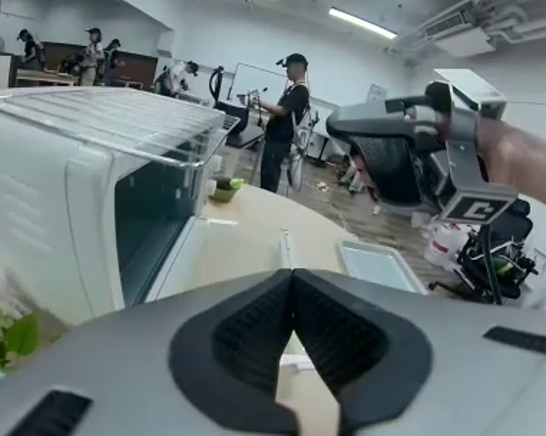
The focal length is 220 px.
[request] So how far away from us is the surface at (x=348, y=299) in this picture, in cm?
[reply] 8.2 centimetres
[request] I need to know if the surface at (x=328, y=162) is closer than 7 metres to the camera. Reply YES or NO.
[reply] YES
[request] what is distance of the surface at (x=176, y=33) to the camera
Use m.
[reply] 3.707 metres
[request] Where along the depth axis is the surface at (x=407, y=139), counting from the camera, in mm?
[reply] 176 millimetres
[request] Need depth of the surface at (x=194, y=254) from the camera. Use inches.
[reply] 15.8 inches
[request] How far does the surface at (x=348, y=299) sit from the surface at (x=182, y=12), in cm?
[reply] 620.3 centimetres
